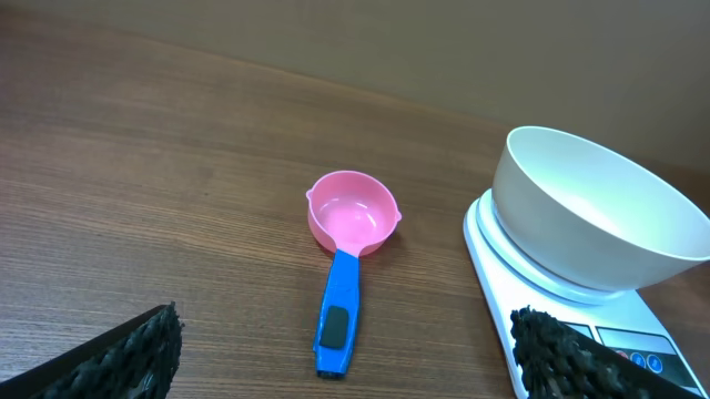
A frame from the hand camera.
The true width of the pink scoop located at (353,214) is 7 cm.
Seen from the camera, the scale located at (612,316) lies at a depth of 29 cm.
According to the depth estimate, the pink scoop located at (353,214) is 32 cm from the camera.
